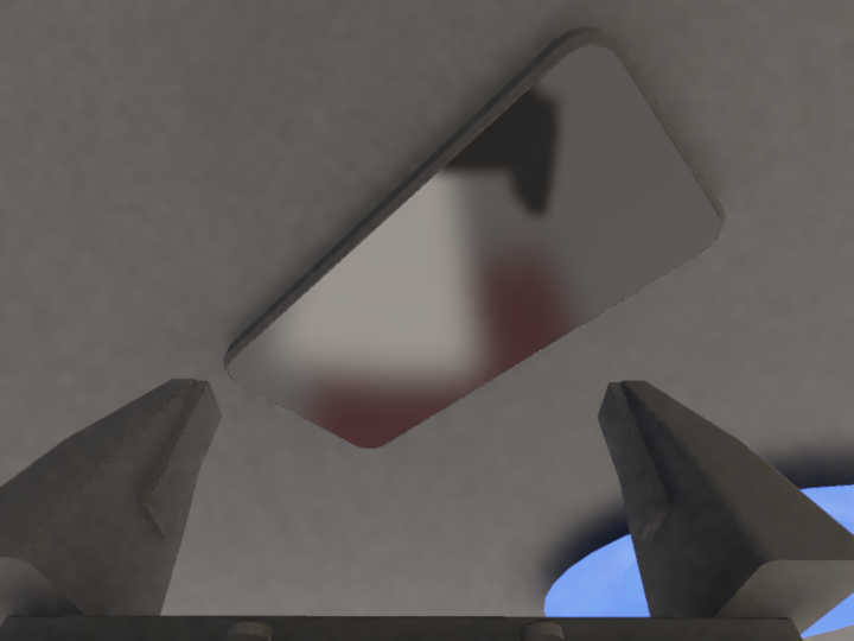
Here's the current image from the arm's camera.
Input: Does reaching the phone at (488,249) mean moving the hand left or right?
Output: right
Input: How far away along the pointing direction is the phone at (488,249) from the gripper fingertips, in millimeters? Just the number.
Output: 43
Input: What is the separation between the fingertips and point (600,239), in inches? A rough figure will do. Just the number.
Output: 3
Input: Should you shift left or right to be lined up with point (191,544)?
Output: left
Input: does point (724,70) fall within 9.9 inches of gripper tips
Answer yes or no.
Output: yes
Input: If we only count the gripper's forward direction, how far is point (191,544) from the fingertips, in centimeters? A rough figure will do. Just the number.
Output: 6
